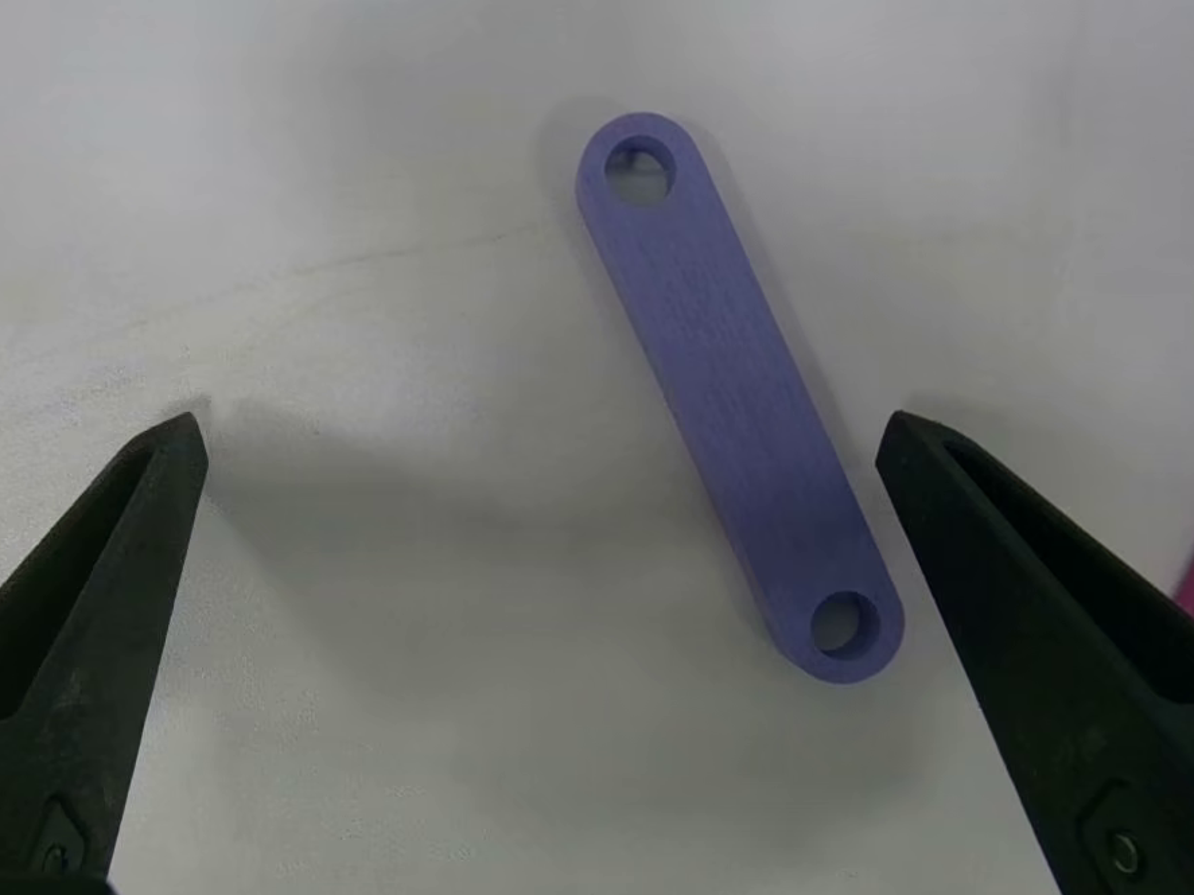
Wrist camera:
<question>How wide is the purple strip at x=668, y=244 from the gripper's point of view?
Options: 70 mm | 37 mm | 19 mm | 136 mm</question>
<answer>19 mm</answer>
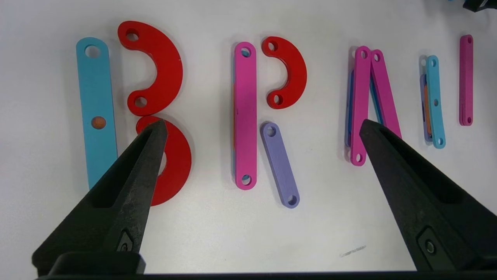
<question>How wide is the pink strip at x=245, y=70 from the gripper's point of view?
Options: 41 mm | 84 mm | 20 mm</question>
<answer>20 mm</answer>
